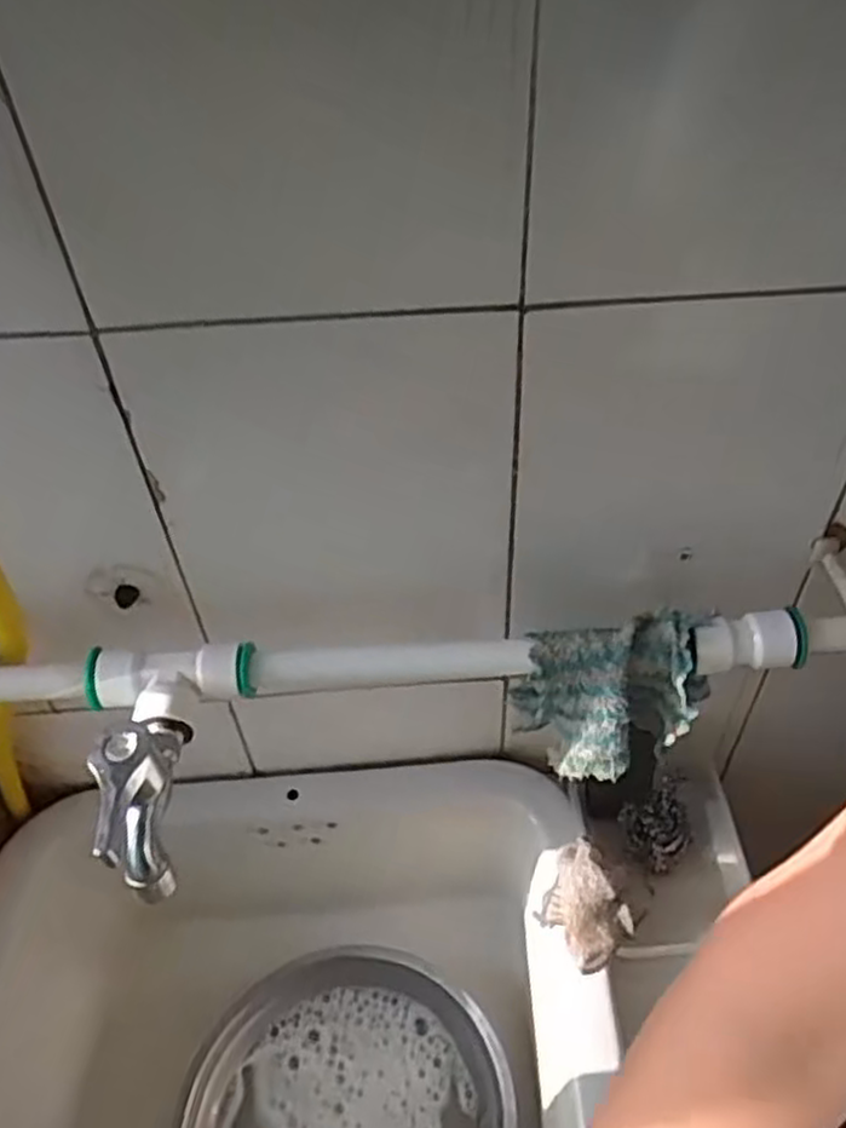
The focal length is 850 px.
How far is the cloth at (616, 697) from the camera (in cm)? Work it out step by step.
Edge pixels: (507, 693), (708, 693)
Physical size ~ 12.1 cm
Size in pixels = 708 - 507 = 201 px
Depth = focal length * physical size / size in pixels = 850 * 12.1 / 201 = 51.2 cm
